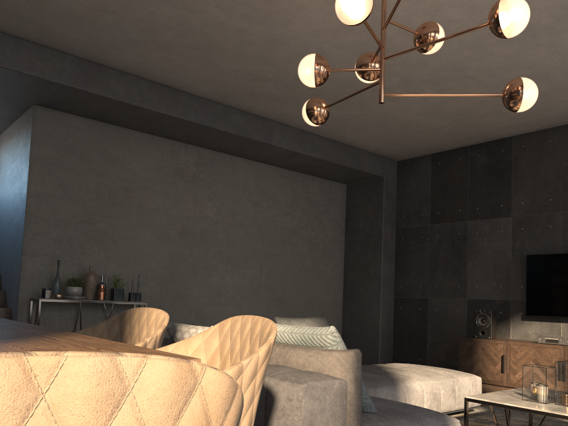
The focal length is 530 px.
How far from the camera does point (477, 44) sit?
450 cm

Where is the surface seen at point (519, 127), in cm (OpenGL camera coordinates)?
(279, 100, -641)

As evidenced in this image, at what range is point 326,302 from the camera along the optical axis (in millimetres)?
7792

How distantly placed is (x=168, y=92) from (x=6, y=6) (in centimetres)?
170

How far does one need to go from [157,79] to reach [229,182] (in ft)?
5.98

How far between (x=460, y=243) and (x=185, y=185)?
3652 mm

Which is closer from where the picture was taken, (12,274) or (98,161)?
(12,274)

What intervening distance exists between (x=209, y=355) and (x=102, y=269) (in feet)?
14.4

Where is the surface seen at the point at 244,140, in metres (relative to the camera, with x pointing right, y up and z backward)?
(-0.47, 0.84, -6.30)

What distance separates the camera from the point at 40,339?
1.18 m

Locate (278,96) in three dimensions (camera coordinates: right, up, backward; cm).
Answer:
(-5, 123, -575)

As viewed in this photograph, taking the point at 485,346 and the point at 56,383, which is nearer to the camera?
the point at 56,383

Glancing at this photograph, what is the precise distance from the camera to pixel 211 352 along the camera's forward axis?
5.26 feet

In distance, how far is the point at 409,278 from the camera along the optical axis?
7.52 metres

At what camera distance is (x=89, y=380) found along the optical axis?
374 millimetres

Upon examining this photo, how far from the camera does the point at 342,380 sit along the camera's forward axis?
6.82 feet

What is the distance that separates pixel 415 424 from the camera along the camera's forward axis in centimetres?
237

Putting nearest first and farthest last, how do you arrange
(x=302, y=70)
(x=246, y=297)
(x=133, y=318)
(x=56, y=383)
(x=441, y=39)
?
(x=56, y=383), (x=133, y=318), (x=441, y=39), (x=302, y=70), (x=246, y=297)

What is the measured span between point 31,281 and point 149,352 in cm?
474

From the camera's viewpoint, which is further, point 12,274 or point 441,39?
point 12,274

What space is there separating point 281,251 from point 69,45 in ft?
12.2

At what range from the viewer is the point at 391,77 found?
5173 mm

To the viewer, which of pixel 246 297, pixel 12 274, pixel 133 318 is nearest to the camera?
pixel 133 318
